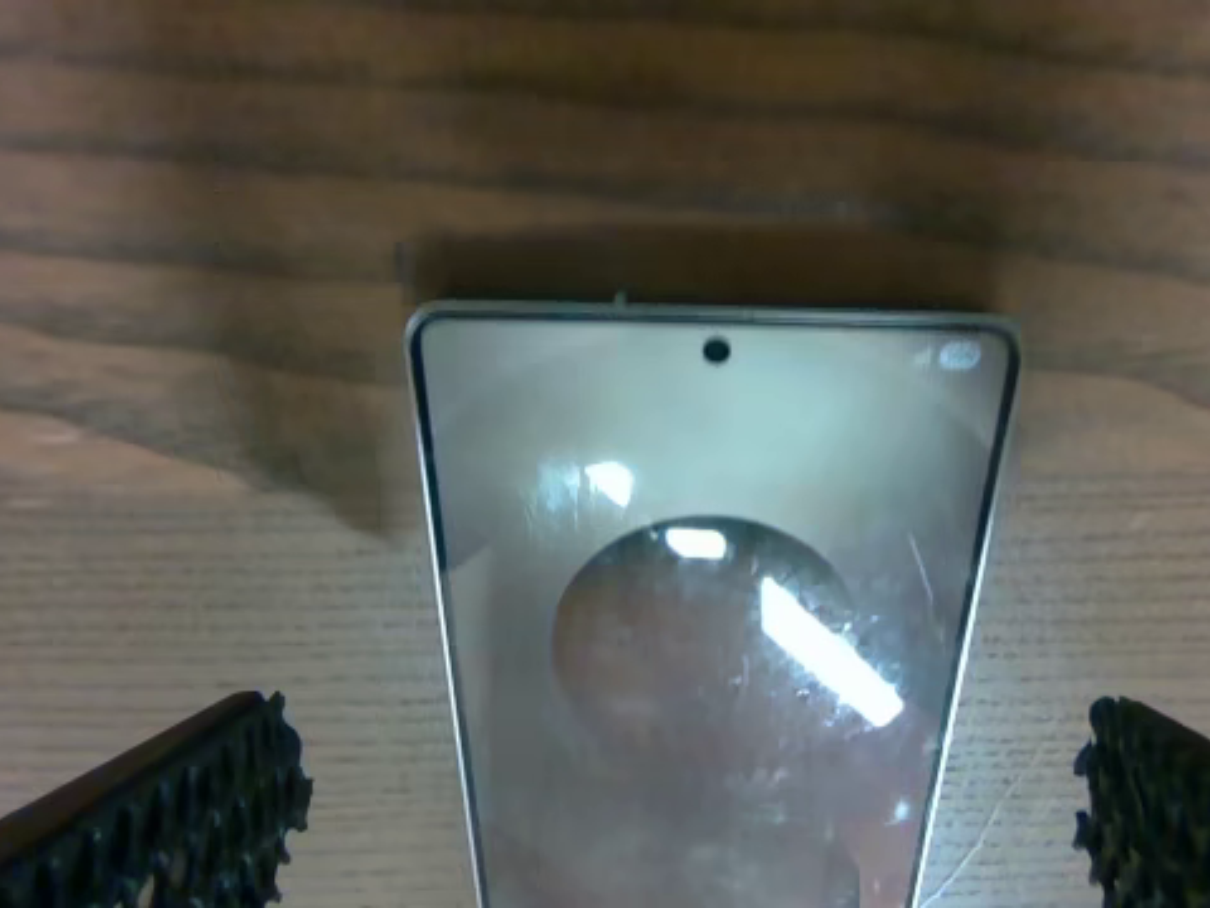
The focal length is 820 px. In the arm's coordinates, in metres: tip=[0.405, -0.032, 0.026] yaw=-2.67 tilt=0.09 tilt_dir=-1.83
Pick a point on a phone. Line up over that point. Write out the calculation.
Phone: pixel (712, 470)
Spot straight below the gripper: (688, 623)
Gap right in the picture ≈ 0.003 m
Gap up in the picture ≈ 0.024 m
Picture right, in the arm's axes = (cos(yaw), sin(yaw)) = (cos(-2.67), sin(-2.67)) = (-0.891, -0.454)
Picture up, in the arm's axes = (-sin(yaw), cos(yaw)) = (0.454, -0.891)
Move = gap right * picture right + gap up * picture up = 0.003 * (-0.891, -0.454) + 0.024 * (0.454, -0.891) = (0.008, -0.023) m
New position = tip + move = (0.405, -0.032) + (0.008, -0.023) = (0.413, -0.055) m
Distance to move = sqrt(0.008^2 + (-0.023)^2) = 0.024 m
Lined up to begin with (within 0.02 m)? 0.024 >= 0.02, so no
